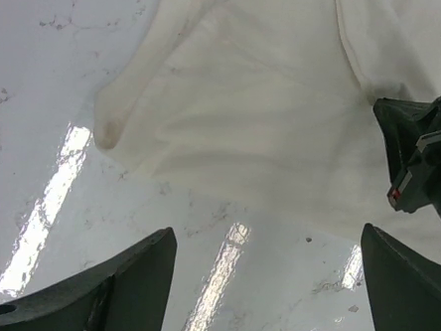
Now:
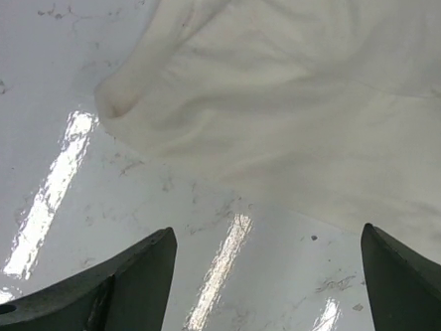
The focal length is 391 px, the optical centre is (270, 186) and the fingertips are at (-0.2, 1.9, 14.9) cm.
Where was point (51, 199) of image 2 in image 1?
[51, 203]
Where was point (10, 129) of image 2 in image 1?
[12, 135]
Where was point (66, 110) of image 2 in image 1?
[66, 117]
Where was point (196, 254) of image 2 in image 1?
[193, 257]
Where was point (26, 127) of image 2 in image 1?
[27, 133]
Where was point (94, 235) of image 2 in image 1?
[94, 237]
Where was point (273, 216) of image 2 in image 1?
[268, 219]
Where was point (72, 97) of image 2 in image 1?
[71, 104]
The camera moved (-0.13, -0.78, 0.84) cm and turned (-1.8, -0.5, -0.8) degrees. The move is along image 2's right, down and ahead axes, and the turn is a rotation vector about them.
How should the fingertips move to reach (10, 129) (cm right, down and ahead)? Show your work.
Match in image 1: (12, 135)
Lens distortion: small
Without the rotation = (12, 135) rotated by (1.8, 0.5, 0.8) degrees = (16, 119)
Shift in y = 119 - 129 = -10 px
Pixels from centre = 119 - 186 = -67 px
Depth = (focal length * move down - pixels from centre * move ahead) / shift = (391 * (-0.78) - (-67) * 0.84) / (-10) = (-304.98 - (-56.28)) / (-10) = -248.7 / (-10) = 24.9 cm
Right of the camera ≈ -16.8 cm
Down from the camera ≈ -3.7 cm
From the fingertips = (right, down, depth) - fingertips = (-16.8, -3.7, 24.9) - (-0.2, 1.9, 14.9) = (-16.6, -5.6, 10.0) cm
Would the fingertips close on that exact spot? no
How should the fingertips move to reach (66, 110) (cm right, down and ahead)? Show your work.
Match in image 1: (66, 117)
Lens distortion: small
Without the rotation = (66, 117) rotated by (1.8, 0.5, 0.8) degrees = (70, 102)
Shift in y = 102 - 110 = -8 px, too small to triangulate
Depth by eye ≈ 26.0 cm
Right of the camera ≈ -13.8 cm
Down from the camera ≈ -5.1 cm
From the fingertips = (right, down, depth) - fingertips = (-13.8, -5.1, 26.0) - (-0.2, 1.9, 14.9) = (-13.6, -7.0, 11.1) cm
Would the fingertips close on that exact spot? no
